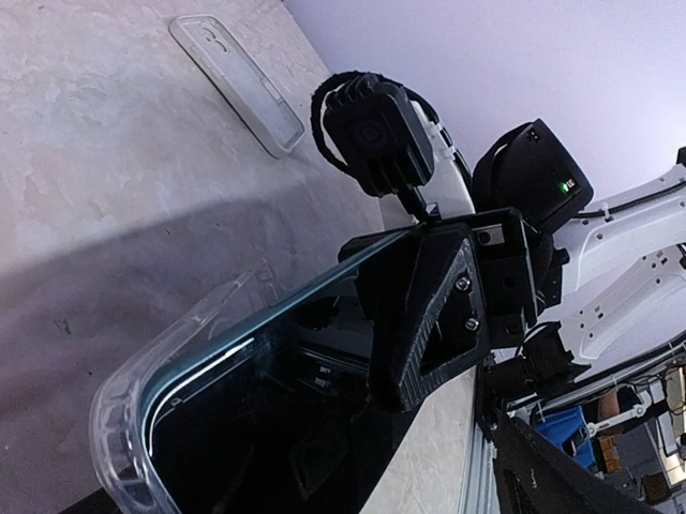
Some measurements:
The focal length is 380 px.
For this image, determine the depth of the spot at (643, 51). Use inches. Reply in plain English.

The estimated depth of the spot at (643, 51) from the camera is 17.7 in.

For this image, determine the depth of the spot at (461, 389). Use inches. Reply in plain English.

The estimated depth of the spot at (461, 389) from the camera is 16.9 in.

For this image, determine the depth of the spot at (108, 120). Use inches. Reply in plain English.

The estimated depth of the spot at (108, 120) from the camera is 6.4 in.

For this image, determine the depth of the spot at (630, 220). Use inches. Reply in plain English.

The estimated depth of the spot at (630, 220) from the camera is 9.9 in.

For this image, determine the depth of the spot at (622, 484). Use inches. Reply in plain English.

The estimated depth of the spot at (622, 484) from the camera is 96.5 in.

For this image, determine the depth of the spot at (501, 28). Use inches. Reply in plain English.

The estimated depth of the spot at (501, 28) from the camera is 21.0 in.

